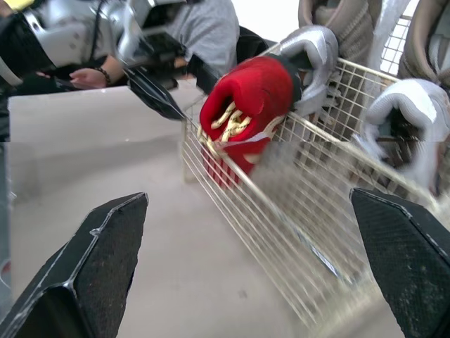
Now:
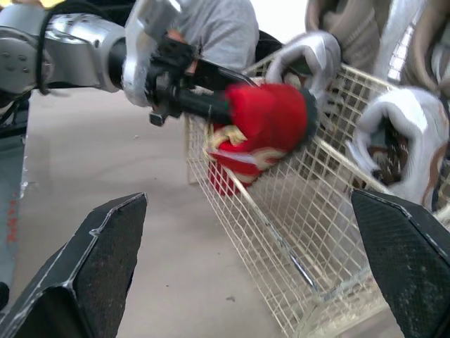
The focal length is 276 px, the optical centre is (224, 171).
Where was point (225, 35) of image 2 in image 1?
[206, 32]
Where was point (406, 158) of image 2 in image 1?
[416, 146]
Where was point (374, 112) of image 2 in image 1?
[384, 103]
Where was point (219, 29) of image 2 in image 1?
[200, 26]
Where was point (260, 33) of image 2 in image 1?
[241, 29]
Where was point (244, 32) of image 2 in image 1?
[225, 28]
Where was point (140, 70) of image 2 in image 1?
moved
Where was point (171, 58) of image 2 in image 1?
moved
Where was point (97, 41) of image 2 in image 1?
moved
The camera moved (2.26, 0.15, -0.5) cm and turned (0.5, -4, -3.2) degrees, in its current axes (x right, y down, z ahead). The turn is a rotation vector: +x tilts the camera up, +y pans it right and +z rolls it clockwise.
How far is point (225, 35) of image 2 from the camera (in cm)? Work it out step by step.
Same point in image 1: (206, 32)
Lens distortion: small
Without the rotation = (206, 32) rotated by (-0.5, 4, 3.2) degrees = (233, 35)
Parallax in x = 233 − 225 = 8 px, too small to triangulate
Estimated depth ≈ 80.3 cm
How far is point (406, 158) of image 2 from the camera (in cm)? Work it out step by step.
Same point in image 1: (416, 146)
Lens distortion: small
Without the rotation = (416, 146) rotated by (-0.5, 4, 3.2) degrees = (447, 159)
Parallax in x = 447 − 406 = 41 px
Pixels from centre = 447 − 224 = 223 px
Depth = (focal length × move right − pixels from centre × move ahead) ÷ parallax = (276 × 2.26 − 223 × (-0.5)) ÷ 41 = (623.76 − (-111.5)) ÷ 41 = 735.26 ÷ 41 = 17.9 cm
